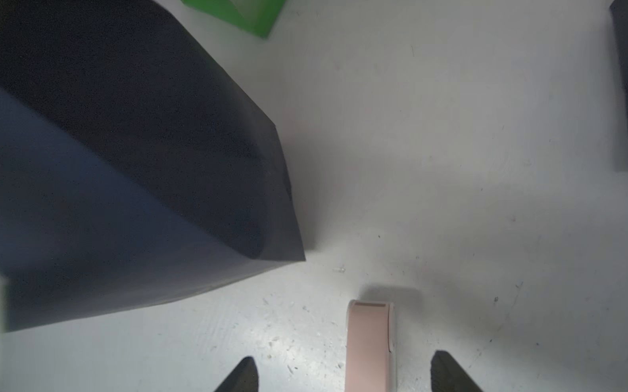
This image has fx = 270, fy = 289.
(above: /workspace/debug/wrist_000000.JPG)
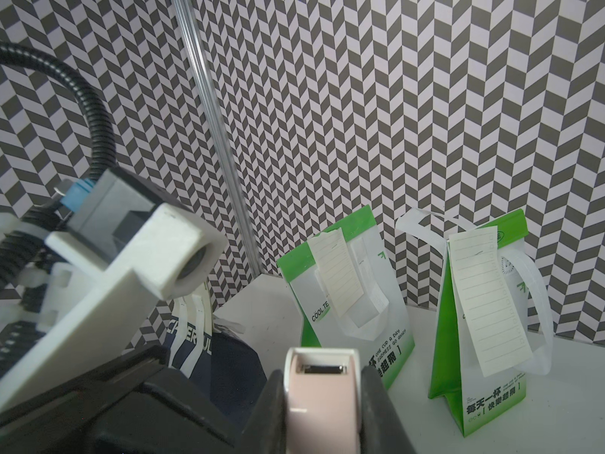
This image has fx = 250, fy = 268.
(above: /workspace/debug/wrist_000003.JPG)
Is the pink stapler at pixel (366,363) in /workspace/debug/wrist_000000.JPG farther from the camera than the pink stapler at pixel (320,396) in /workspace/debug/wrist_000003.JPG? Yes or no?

Yes

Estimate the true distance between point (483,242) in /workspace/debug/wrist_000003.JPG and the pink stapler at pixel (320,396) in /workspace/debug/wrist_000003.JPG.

About 28.6 centimetres

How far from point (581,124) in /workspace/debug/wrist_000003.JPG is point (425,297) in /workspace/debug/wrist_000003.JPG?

About 36.3 centimetres

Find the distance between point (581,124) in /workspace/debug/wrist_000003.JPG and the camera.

About 32.8 centimetres

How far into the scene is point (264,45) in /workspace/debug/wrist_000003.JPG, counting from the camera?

About 55.8 centimetres

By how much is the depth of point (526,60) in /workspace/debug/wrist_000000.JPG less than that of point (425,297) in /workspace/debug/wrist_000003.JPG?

38.3 centimetres

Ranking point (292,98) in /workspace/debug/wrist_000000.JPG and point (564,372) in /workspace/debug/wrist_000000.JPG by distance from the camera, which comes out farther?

Point (292,98) in /workspace/debug/wrist_000000.JPG

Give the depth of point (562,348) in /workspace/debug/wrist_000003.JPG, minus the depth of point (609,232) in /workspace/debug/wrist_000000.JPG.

28.4 centimetres

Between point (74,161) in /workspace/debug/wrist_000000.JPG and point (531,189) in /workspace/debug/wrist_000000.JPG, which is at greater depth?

Point (531,189) in /workspace/debug/wrist_000000.JPG

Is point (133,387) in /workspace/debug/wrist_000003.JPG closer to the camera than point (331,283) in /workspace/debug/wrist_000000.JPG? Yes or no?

Yes

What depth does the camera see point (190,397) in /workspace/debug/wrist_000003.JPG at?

About 11.0 centimetres

